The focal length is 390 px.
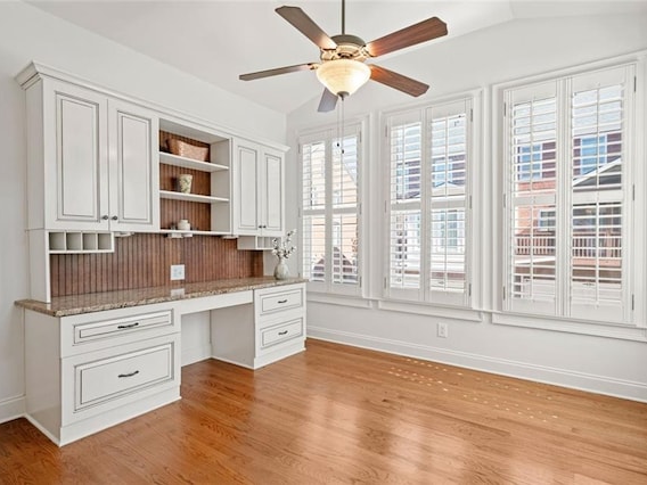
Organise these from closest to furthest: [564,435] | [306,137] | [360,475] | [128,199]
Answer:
[360,475]
[564,435]
[128,199]
[306,137]

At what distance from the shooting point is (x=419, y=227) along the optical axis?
3.86 m

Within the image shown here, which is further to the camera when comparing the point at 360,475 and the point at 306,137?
the point at 306,137

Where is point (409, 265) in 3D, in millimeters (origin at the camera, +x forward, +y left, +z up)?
(3934, -864, -234)

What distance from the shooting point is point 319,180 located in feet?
15.0

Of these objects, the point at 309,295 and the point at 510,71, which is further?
the point at 309,295

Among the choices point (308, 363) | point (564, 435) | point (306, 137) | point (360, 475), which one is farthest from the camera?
point (306, 137)

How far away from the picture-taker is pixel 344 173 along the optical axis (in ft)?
14.3

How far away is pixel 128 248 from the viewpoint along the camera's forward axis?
330cm

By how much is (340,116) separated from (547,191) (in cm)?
226

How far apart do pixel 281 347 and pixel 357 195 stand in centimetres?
179

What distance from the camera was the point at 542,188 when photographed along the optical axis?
321 cm

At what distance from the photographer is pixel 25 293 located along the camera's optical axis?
2.71m

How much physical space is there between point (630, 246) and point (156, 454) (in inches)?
137

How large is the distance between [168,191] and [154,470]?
7.06ft

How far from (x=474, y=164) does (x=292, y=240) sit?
89.6 inches

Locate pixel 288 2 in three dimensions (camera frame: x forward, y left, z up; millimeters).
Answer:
(3067, 270, 1870)

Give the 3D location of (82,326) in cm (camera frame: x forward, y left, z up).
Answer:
(239, 145, -51)

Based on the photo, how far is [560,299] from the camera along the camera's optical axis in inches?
124

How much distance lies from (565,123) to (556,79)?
384 mm

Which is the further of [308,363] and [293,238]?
[293,238]

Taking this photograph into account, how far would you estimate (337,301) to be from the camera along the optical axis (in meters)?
4.49

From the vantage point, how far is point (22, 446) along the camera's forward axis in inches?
90.6
